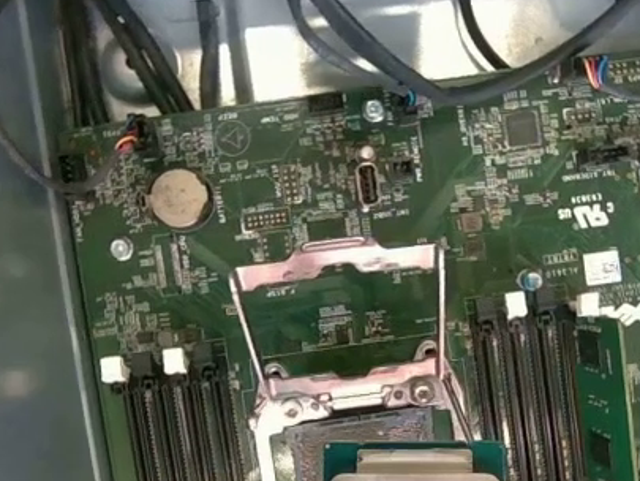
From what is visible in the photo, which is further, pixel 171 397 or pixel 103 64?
pixel 103 64

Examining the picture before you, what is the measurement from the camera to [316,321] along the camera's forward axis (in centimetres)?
22.3

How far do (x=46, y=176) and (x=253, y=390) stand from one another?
0.100 m

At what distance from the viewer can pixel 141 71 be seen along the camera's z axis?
23.8cm

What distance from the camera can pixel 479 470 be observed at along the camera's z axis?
0.489ft

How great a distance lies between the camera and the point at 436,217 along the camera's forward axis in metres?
0.222

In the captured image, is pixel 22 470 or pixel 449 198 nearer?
pixel 22 470

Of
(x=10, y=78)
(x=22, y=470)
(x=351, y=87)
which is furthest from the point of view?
(x=351, y=87)

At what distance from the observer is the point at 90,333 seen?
0.746 feet

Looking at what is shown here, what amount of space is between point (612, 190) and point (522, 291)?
4.9cm

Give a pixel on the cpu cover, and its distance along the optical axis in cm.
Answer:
(337, 318), 22.2 cm

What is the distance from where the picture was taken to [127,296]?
0.745 ft

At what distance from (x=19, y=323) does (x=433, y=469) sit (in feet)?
0.417

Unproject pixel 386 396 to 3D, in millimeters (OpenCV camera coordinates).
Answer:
(23, 54, 213)

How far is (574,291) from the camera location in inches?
8.57

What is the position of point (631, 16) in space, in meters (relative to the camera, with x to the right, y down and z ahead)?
(0.117, -0.084, 0.231)

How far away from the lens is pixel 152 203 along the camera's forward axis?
22.2 centimetres
